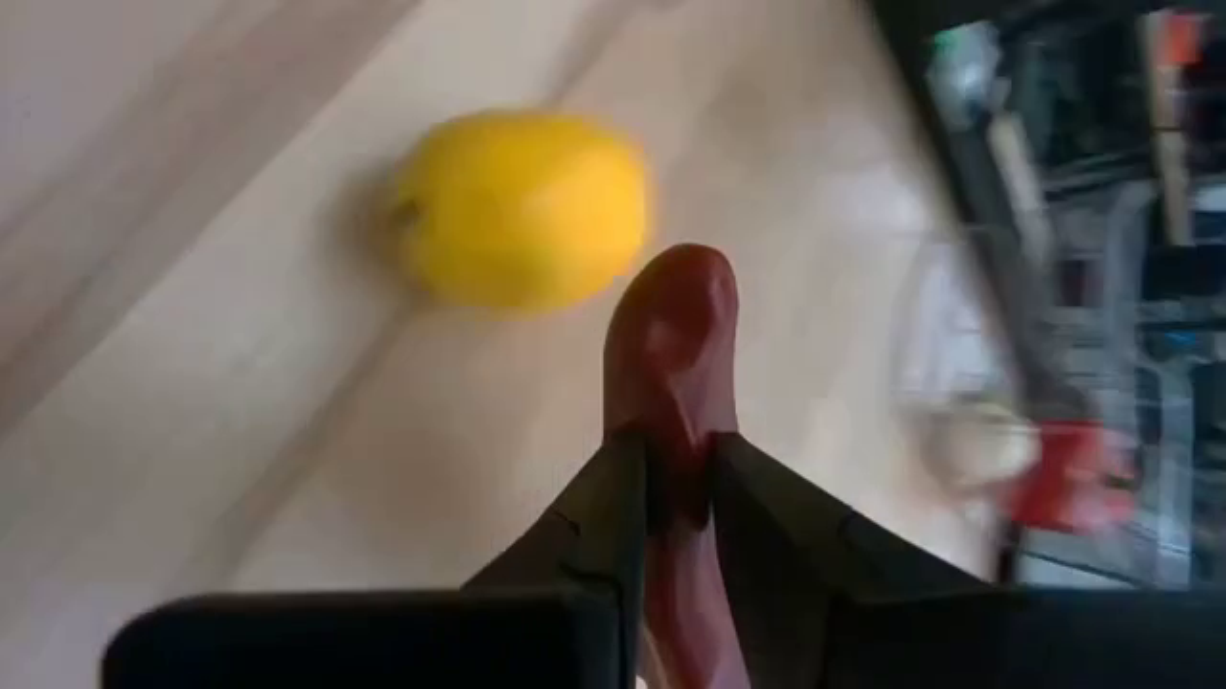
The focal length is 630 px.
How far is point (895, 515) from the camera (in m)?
0.368
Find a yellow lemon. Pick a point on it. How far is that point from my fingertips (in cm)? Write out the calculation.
Where the fingertips would meet: at (679, 452), depth ≈ 10.9 cm
Yellow lemon: at (522, 209), depth ≈ 12.9 cm
Ahead = object depth − fingertip depth = 12.9 − 10.9 = 2.0 cm
Right of the fingertips ≈ -3.1 cm
Down from the fingertips ≈ -4.7 cm
Distance = √(ahead² + right² + down²) = √(2.0² + (-3.1)² + (-4.7)²) = 6.0 cm
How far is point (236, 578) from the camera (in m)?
0.130
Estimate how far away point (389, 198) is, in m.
0.154
